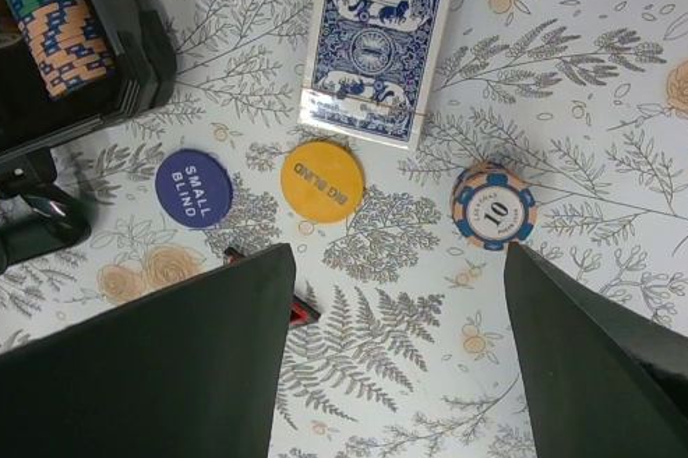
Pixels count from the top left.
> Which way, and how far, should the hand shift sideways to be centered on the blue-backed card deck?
left by 0.7 cm
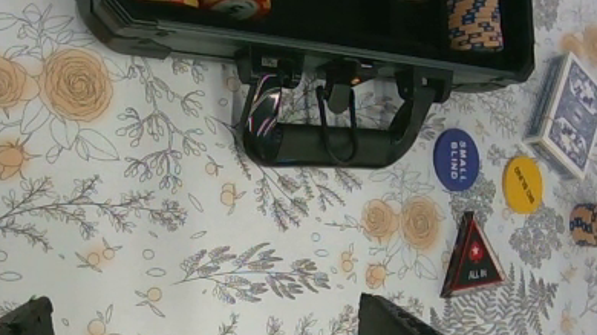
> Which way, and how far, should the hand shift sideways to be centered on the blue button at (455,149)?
right by 18.8 cm
